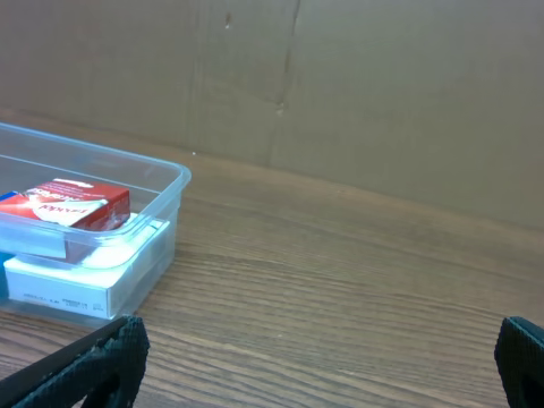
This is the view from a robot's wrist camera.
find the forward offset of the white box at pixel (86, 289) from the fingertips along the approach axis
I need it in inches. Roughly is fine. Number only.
6

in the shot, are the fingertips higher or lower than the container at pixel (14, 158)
lower

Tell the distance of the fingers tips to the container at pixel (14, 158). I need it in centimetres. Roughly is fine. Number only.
42

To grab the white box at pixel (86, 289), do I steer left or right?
left

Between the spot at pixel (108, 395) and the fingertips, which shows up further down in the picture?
the spot at pixel (108, 395)

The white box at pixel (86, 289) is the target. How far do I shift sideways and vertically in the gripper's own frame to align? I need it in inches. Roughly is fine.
left: 7, down: 4

